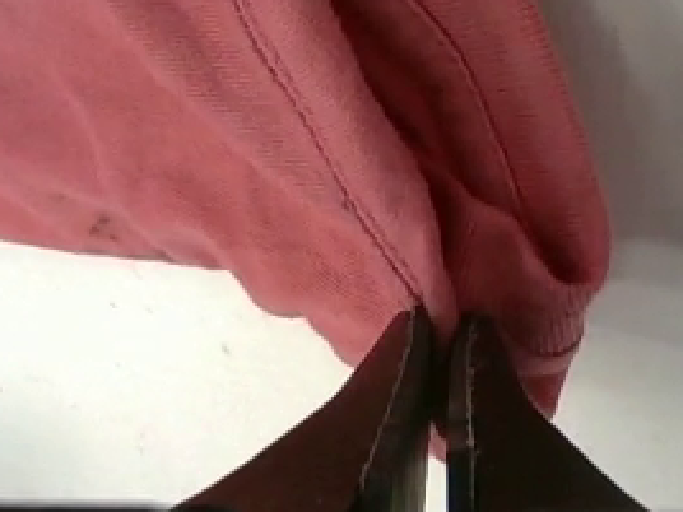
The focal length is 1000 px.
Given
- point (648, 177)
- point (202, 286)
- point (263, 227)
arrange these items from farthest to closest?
point (202, 286), point (263, 227), point (648, 177)

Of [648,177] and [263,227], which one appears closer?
[648,177]

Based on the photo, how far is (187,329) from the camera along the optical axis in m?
0.25

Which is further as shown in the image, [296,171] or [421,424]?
[296,171]

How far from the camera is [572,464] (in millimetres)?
89

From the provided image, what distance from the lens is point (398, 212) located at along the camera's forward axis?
0.15m

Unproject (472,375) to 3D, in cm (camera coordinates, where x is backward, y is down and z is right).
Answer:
(-11.5, 1.4, 1.5)

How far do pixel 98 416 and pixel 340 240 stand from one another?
17.8cm

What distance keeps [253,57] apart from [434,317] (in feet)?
0.16

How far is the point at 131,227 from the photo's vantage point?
0.714 ft

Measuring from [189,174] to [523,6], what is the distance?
0.08 metres

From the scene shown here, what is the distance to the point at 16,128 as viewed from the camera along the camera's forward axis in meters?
0.22

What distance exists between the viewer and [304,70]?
0.490 feet

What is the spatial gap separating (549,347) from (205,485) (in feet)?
0.61

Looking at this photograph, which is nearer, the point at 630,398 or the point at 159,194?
the point at 630,398

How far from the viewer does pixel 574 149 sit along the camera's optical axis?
137mm

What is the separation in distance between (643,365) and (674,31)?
0.07 meters

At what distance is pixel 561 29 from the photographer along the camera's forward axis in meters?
0.13

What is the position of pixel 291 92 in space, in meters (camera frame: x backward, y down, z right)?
(-0.155, -0.025, -0.007)

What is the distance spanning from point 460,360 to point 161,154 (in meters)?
0.09

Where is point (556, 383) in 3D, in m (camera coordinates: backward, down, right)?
(-0.155, 0.020, 0.034)

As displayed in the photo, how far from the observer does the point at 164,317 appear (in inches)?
9.99

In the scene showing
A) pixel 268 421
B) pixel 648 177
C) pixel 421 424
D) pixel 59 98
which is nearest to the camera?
pixel 421 424
